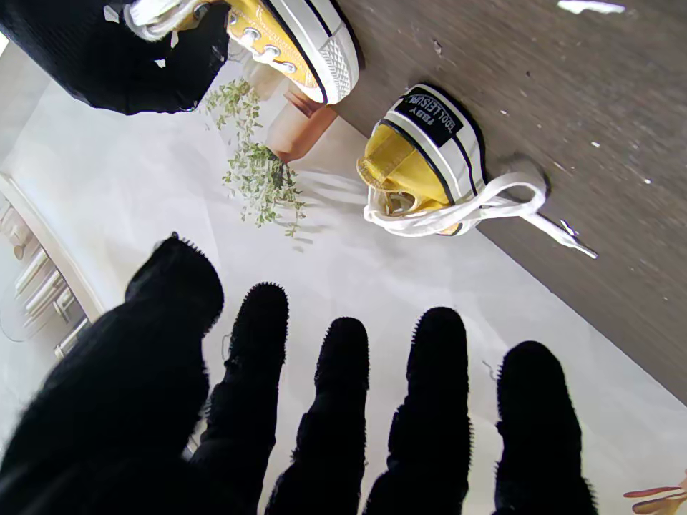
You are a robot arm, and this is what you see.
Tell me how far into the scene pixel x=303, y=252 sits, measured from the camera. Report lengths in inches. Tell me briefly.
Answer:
It's roughly 23.2in from the lens.
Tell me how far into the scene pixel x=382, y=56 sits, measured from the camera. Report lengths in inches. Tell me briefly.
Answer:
It's roughly 11.2in from the lens.
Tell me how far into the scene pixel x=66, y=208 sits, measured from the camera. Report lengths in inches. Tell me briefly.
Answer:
It's roughly 28.5in from the lens.
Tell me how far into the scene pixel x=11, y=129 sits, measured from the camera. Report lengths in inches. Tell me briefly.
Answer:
It's roughly 30.1in from the lens.
